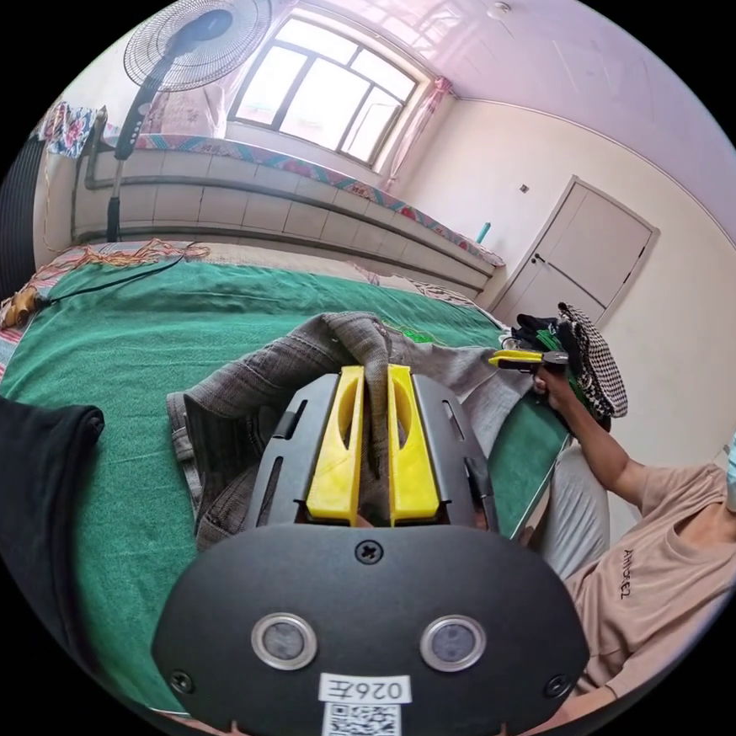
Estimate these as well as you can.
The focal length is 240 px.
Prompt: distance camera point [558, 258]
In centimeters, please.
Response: 248.3 cm

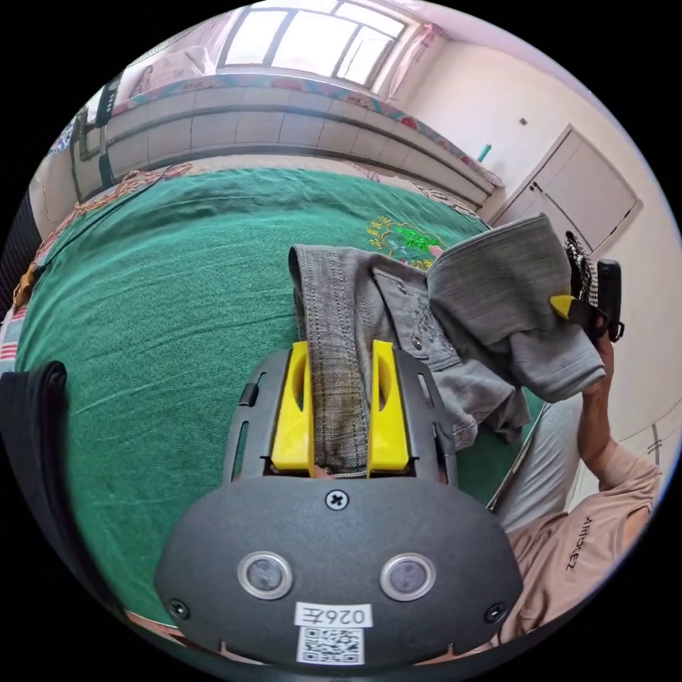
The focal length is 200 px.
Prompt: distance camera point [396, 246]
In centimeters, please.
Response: 48.5 cm

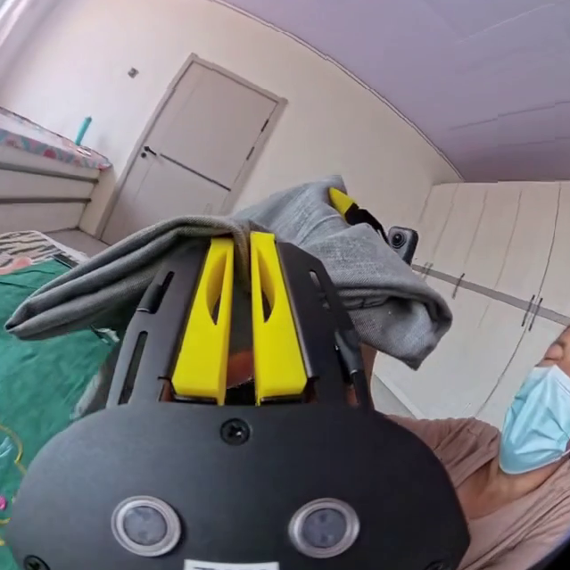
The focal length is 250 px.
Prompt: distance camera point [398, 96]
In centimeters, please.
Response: 313.7 cm

